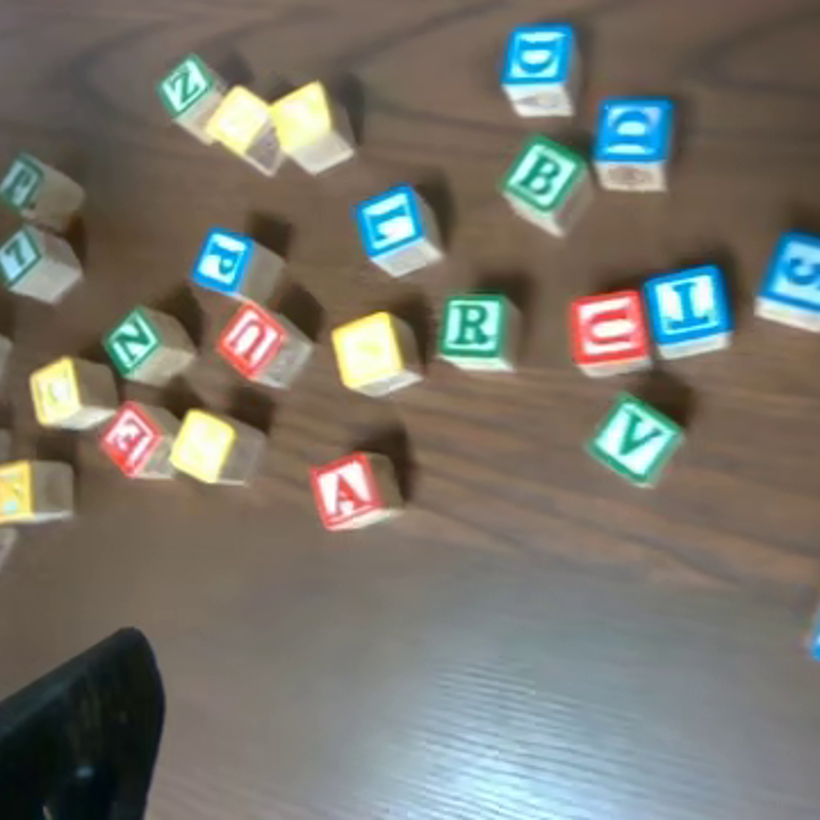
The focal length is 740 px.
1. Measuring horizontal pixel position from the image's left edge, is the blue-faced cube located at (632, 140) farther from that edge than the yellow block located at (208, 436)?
yes
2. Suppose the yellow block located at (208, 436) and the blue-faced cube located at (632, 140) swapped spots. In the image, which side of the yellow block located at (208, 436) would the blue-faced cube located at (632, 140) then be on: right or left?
left
